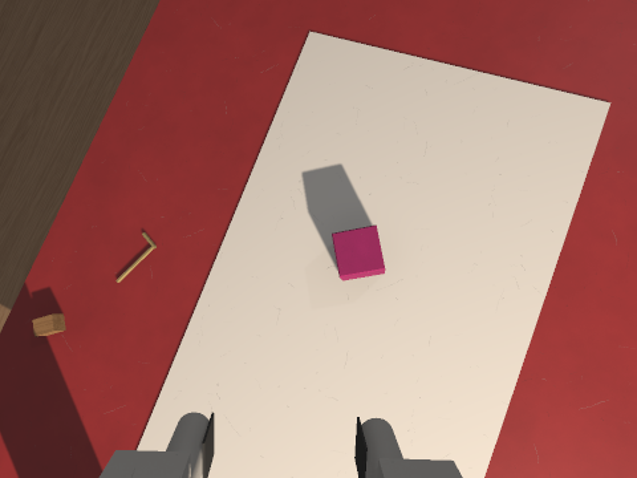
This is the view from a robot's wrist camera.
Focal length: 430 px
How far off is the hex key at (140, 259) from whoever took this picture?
47 cm
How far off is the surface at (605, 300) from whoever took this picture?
41 cm
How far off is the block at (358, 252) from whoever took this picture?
40 cm
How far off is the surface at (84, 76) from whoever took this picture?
147 cm
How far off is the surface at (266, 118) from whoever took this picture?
48 cm
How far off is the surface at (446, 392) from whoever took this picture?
41 cm
